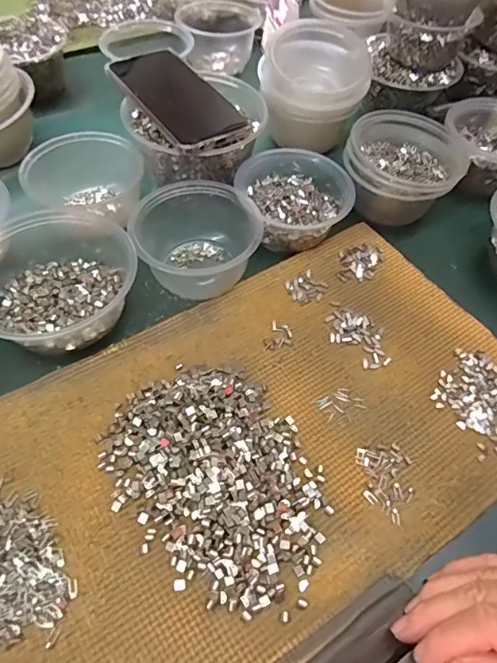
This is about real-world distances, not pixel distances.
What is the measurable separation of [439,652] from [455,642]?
0.036 feet

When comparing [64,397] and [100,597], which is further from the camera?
[64,397]

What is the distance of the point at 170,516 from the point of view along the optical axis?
1.022 feet

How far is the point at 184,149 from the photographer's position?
1.360 ft

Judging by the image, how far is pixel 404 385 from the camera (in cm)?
38.5

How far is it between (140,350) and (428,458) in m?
0.24

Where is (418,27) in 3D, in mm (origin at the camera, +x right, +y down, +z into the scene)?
(191, -340, 522)

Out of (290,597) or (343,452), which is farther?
(343,452)

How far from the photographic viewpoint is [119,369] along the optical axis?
15.06 inches

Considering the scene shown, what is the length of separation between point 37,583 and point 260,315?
257mm

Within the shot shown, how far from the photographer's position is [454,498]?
0.33m

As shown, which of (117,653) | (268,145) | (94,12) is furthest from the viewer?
(94,12)

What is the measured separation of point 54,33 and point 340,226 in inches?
16.78

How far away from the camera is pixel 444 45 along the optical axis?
53.6 cm

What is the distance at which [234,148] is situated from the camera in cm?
44.8

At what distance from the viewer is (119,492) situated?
0.32 metres

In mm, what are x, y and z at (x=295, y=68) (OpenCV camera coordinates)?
(57, -316, 561)

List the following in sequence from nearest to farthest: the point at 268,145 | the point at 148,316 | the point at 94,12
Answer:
1. the point at 148,316
2. the point at 268,145
3. the point at 94,12

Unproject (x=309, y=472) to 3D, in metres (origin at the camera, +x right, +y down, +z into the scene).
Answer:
(0.044, 0.101, 0.334)

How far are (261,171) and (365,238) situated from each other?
128 millimetres

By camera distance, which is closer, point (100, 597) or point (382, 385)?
point (100, 597)

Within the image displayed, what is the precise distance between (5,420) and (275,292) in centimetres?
24.7

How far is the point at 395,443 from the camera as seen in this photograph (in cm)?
35.1
